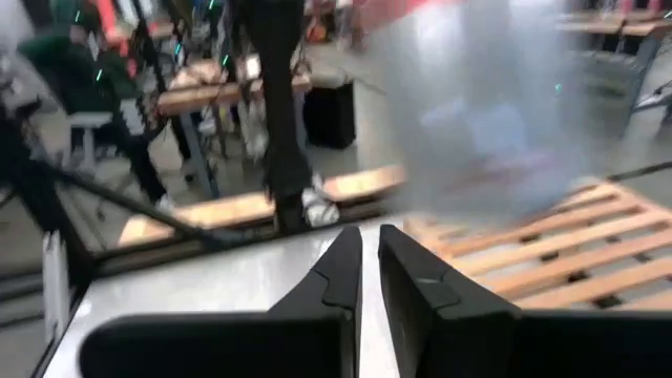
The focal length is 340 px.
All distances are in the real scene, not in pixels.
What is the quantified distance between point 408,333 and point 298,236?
0.580 metres

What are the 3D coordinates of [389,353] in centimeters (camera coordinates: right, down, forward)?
(6.7, 20.5, 42.3)

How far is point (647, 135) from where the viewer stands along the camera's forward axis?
8.613 feet

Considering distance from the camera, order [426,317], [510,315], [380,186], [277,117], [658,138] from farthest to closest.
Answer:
[658,138]
[380,186]
[277,117]
[426,317]
[510,315]

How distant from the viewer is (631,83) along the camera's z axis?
2812mm

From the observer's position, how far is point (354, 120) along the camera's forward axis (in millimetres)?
2967

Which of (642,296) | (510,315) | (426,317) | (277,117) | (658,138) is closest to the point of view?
(510,315)

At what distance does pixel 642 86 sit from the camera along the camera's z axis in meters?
2.914

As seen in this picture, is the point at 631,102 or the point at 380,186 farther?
the point at 631,102

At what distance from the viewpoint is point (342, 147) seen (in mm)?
2978

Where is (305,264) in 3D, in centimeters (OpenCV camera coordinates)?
(-5.1, 12.8, 58.0)

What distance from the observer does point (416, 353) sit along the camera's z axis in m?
0.071

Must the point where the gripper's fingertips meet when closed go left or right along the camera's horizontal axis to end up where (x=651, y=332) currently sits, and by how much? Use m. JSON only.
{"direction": "right", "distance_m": 0.022}

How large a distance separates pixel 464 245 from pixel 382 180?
0.465 m

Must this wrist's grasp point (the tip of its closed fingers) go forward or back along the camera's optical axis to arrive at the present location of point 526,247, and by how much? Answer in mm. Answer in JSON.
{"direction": "forward", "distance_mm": 211}

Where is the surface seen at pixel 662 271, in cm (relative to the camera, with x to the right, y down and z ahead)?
(27.2, 6.8, 28.1)

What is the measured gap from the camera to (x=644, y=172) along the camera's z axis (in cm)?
218.8

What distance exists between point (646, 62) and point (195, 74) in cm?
334.1

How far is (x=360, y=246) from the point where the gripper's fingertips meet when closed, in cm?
1.8

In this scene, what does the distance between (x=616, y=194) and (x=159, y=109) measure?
1971mm

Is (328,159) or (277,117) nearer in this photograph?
(277,117)

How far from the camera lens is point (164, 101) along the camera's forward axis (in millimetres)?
1785

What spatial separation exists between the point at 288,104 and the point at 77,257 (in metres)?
0.435

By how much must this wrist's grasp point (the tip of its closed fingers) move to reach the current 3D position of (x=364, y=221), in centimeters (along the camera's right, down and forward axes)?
(4.8, 4.4, 55.8)

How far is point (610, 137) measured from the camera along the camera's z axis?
266.5cm

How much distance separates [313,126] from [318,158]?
1.033 feet

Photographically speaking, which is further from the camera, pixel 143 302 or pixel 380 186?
pixel 380 186
